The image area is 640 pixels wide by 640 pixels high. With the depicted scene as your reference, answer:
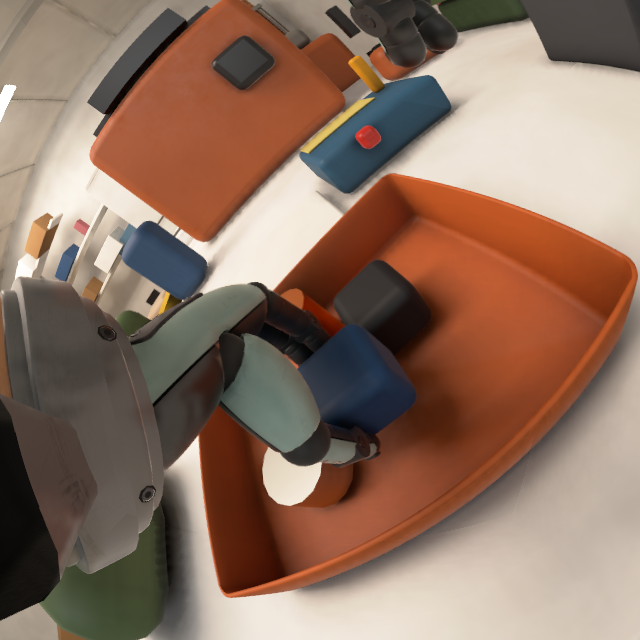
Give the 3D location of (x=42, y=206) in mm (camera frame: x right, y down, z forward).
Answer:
(-3818, -1561, 2374)

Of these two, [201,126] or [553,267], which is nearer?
[553,267]

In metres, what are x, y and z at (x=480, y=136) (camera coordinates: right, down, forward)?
(0.178, -0.204, 0.237)

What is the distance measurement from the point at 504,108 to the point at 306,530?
18.45 inches

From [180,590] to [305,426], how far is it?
329mm

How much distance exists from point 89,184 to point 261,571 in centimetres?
296.3

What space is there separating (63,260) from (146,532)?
377.0cm

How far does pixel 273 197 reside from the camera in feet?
2.078

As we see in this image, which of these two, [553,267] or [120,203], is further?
[120,203]

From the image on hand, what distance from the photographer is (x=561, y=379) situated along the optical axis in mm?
104

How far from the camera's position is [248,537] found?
0.155 metres

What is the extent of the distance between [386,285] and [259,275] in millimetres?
258

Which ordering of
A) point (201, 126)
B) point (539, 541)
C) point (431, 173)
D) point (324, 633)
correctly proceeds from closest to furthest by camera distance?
point (539, 541)
point (324, 633)
point (431, 173)
point (201, 126)

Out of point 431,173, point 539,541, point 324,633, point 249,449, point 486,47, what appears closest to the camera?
point 539,541

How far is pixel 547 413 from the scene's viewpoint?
6.9cm

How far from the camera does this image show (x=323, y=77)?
62.5 centimetres

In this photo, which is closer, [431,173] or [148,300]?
[431,173]

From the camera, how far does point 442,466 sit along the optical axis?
0.126 m

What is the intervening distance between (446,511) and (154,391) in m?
0.116

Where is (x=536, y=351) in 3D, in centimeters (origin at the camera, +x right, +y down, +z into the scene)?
(11.4, 1.7, 12.0)

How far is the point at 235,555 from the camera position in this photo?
0.444 feet

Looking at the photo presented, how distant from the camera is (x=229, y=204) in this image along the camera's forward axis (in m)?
0.801

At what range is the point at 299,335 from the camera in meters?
0.147
